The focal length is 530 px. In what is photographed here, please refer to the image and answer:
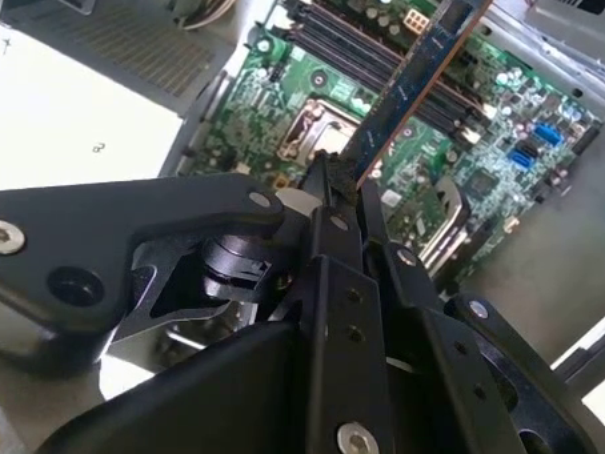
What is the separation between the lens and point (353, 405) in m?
0.07

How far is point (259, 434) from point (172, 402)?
0.01 m

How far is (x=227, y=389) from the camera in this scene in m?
0.07

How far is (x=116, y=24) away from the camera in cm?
28.3

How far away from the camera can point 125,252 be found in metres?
0.08

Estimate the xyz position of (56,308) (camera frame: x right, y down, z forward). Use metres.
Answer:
(-0.030, 0.010, 0.065)

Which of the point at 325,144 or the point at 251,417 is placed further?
the point at 325,144

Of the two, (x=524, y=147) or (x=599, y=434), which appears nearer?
(x=599, y=434)

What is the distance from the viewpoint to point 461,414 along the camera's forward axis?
75mm

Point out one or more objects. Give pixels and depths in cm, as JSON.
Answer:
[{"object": "ram", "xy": [428, 69], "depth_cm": 14.7}, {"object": "green motherboard", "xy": [287, 93], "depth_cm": 36.9}]

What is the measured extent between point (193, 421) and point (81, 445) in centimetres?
1.3

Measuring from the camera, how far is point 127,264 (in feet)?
0.25

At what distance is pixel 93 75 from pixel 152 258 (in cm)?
16.3

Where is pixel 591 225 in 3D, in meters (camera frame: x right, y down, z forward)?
(0.191, -0.001, 0.340)

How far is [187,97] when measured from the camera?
0.25 m

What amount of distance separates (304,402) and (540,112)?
0.36 m

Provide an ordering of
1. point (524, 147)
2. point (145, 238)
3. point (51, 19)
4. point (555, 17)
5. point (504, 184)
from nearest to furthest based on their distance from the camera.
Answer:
point (145, 238) → point (51, 19) → point (555, 17) → point (524, 147) → point (504, 184)

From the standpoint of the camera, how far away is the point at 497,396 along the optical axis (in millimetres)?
82
